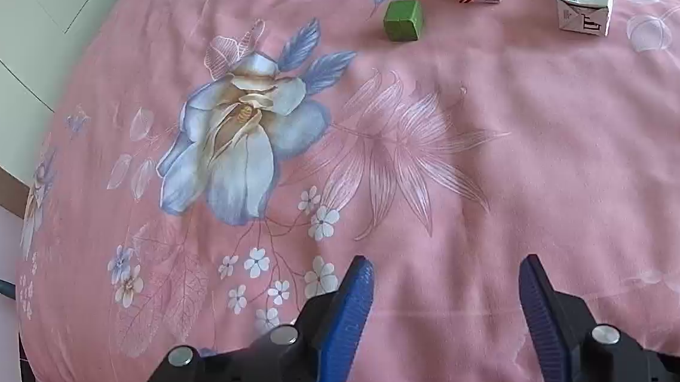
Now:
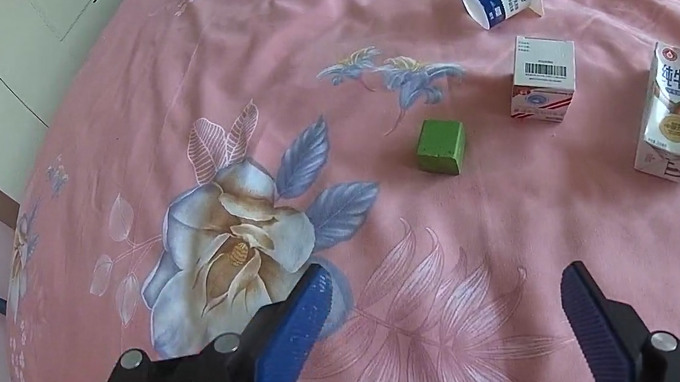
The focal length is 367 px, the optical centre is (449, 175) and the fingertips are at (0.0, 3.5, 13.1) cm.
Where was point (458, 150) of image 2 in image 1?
[415, 19]
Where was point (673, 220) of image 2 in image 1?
[594, 58]
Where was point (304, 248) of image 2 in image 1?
[297, 98]
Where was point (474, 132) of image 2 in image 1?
[430, 12]
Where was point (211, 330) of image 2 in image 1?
[214, 175]
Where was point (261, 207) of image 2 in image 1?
[265, 81]
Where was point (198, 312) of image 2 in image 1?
[205, 165]
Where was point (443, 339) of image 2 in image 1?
[399, 138]
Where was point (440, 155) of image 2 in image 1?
[400, 20]
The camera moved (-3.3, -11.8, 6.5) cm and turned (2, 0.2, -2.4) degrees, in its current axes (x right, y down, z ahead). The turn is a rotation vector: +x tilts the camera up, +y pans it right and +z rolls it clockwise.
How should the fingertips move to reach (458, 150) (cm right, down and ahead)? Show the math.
In image 1: (415, 19)
Lens distortion: too large to triangulate
Depth ≈ 25.1 cm
Right of the camera = (x − centre x) × depth ÷ focal length = (458 − 449) × 25.1 ÷ 367 = 0.6 cm
Down from the camera = (y − centre y) × depth ÷ focal length = (150 − 175) × 25.1 ÷ 367 = -1.7 cm
From the fingertips = (right, down, depth) − fingertips = (0.6, -1.7, 25.1) − (0.0, 3.5, 13.1) = (0.6, -5.2, 12.0) cm
Is that point where the fingertips would close? no
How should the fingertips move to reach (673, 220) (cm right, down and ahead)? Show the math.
In image 1: (594, 58)
Lens distortion: too large to triangulate
Depth ≈ 22.5 cm
Right of the camera ≈ 16.0 cm
Down from the camera ≈ 3.3 cm
From the fingertips = (right, down, depth) − fingertips = (16.0, 3.3, 22.5) − (0.0, 3.5, 13.1) = (16.0, -0.2, 9.4) cm
Is that point where the fingertips would close? no
